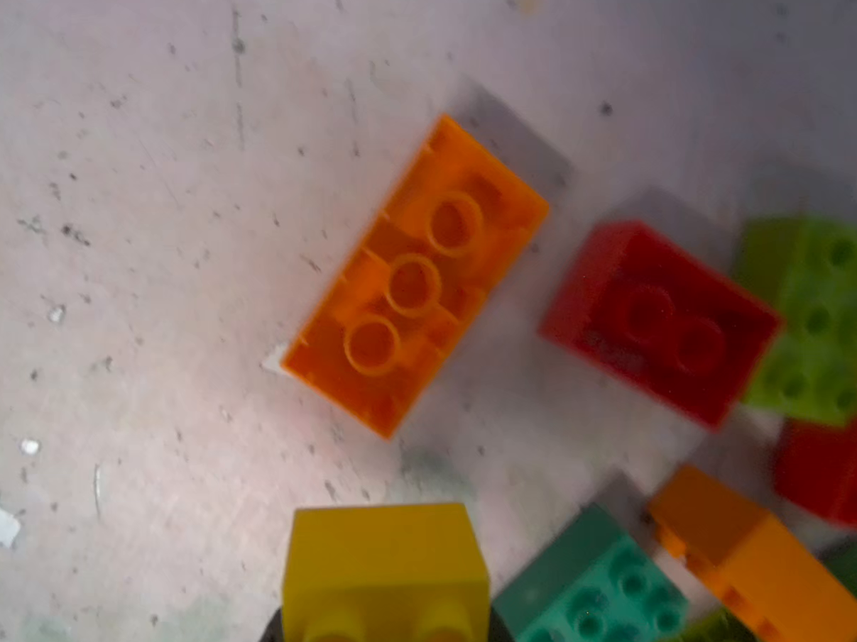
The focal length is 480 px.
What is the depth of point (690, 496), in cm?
14.7
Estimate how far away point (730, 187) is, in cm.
13.9
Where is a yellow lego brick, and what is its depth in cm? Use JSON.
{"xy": [388, 581], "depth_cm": 7.4}
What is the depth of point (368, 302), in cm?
11.5
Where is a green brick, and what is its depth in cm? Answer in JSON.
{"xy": [828, 271], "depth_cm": 12.2}
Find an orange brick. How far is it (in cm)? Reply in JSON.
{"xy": [724, 534], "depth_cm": 13.2}
